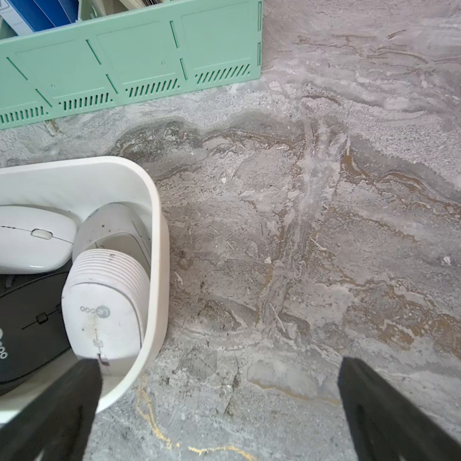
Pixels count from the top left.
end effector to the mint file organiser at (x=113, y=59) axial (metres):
0.240
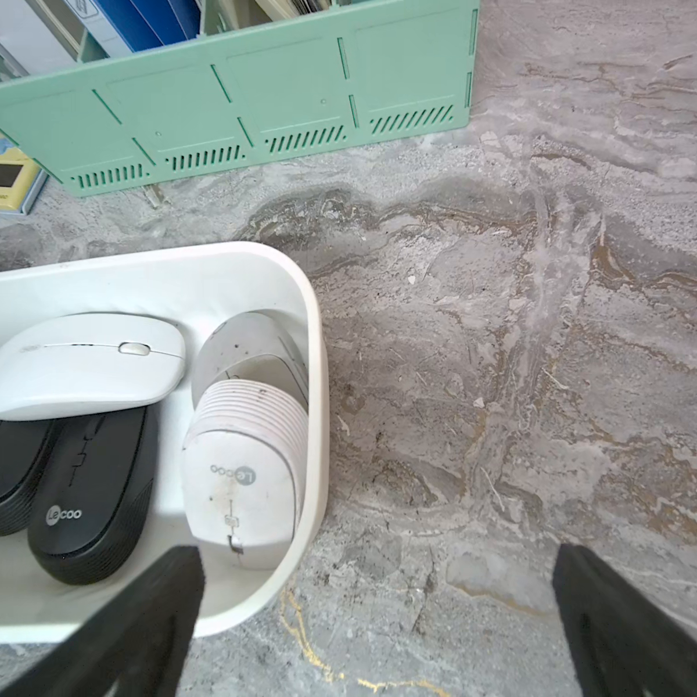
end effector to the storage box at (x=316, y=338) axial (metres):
0.102
